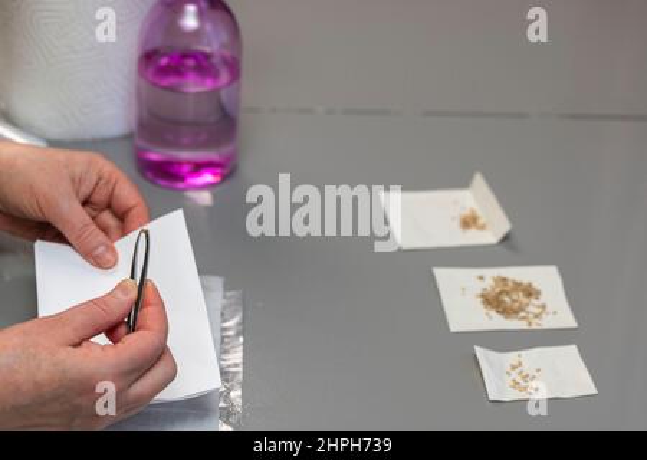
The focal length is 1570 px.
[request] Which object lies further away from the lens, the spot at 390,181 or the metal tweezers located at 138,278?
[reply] spot at 390,181
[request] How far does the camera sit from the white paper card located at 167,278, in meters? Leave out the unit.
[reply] 1.3
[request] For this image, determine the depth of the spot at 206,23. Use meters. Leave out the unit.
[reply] 1.4
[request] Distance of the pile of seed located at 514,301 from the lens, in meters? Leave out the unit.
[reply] 1.3
